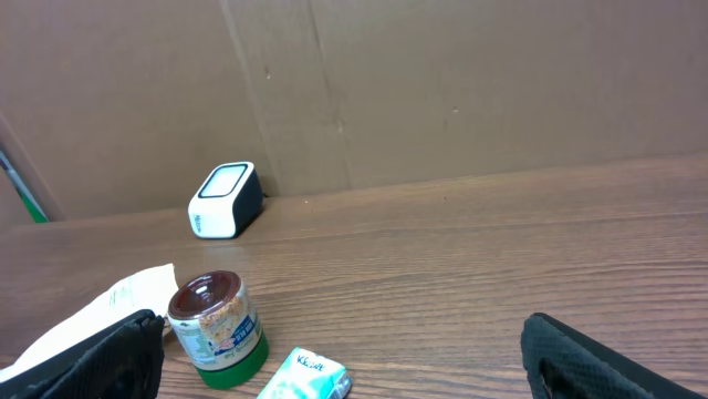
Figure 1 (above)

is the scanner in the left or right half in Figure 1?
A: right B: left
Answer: B
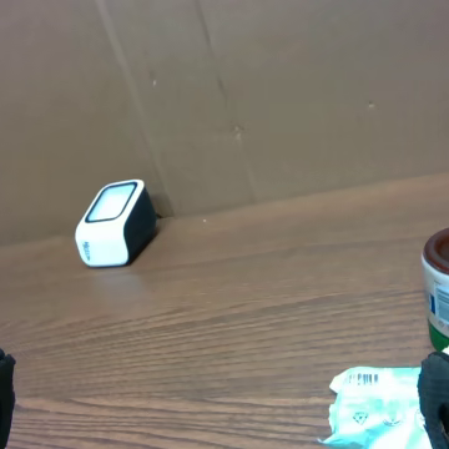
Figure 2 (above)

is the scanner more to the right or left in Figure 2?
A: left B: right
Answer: A
